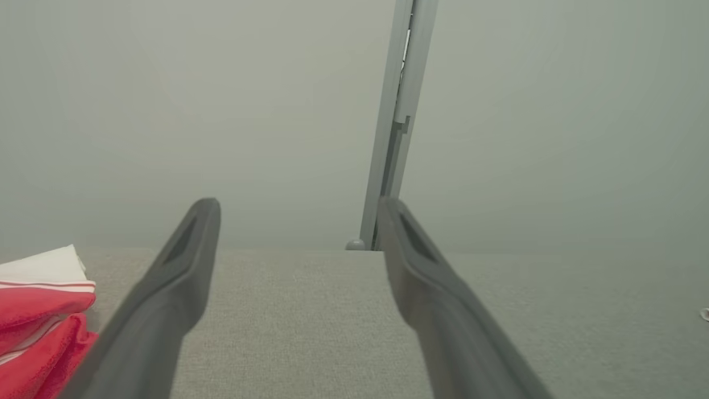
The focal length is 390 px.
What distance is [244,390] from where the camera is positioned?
26.8cm

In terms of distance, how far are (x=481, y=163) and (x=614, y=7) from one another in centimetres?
36.5

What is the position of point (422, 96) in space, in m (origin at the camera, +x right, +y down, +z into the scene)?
(0.123, -0.188, 0.733)

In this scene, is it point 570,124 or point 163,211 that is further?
point 570,124

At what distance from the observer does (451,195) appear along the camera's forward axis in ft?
2.675

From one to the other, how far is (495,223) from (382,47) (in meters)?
0.432

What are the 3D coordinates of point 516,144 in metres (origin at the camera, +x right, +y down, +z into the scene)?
(0.312, -0.107, 0.804)

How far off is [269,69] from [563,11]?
537mm

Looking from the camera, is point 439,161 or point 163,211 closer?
point 163,211

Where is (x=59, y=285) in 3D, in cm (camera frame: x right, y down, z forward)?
(-22.9, 6.8, 28.3)

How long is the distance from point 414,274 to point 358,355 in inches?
10.25

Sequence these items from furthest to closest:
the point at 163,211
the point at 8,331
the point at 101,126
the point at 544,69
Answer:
the point at 544,69, the point at 163,211, the point at 101,126, the point at 8,331

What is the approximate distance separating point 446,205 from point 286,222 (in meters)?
0.321

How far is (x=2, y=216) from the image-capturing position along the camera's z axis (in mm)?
614

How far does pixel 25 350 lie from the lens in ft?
0.828

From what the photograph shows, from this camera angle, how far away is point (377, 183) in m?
0.767

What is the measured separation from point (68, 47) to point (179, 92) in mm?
180

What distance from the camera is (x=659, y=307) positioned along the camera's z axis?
1.572ft

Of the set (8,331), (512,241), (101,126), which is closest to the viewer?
(8,331)

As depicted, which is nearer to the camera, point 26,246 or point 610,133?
point 26,246

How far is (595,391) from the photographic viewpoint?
329 millimetres

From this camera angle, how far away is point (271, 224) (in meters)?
0.740

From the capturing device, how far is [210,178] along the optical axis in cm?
68.1
